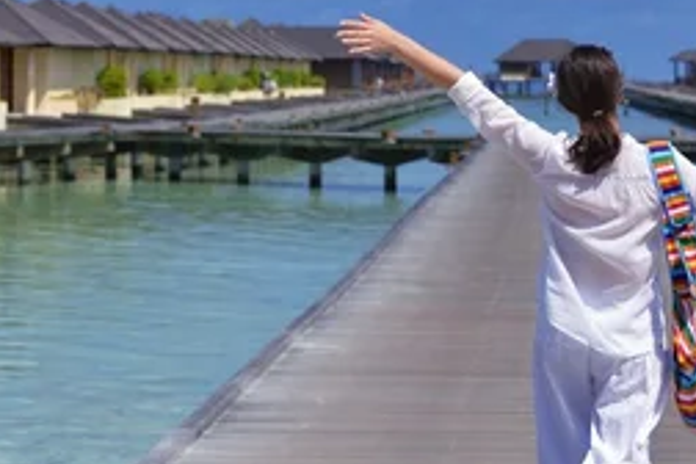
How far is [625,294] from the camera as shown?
6.94 m

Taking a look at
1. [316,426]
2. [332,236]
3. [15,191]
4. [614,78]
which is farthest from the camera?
[15,191]

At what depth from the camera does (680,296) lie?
6985 mm

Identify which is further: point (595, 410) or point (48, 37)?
point (48, 37)

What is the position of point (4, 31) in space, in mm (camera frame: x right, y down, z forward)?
(-7836, -4563, 52588)

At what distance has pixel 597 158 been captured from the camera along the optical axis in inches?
270

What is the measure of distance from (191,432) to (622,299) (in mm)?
4393

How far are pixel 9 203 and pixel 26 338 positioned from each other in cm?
2057

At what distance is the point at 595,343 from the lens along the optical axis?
6.87 m

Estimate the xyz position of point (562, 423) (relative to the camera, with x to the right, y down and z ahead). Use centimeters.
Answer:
(65, 58, 698)

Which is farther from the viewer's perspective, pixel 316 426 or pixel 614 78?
pixel 316 426

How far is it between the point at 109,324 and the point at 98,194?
2260cm

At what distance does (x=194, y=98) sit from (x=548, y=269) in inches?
2752

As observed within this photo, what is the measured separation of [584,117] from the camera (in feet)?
22.4

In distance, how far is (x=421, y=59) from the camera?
697cm

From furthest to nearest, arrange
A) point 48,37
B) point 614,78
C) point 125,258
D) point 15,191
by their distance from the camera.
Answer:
point 48,37 > point 15,191 > point 125,258 > point 614,78

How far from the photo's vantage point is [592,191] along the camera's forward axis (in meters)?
6.90

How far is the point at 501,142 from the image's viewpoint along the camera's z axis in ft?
22.8

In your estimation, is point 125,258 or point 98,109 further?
point 98,109

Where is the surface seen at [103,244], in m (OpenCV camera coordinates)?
(-3.40, 0.17, 32.13)

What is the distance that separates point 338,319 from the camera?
55.4 ft

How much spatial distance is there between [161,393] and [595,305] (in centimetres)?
1106

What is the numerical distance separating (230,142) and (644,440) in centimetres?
4016
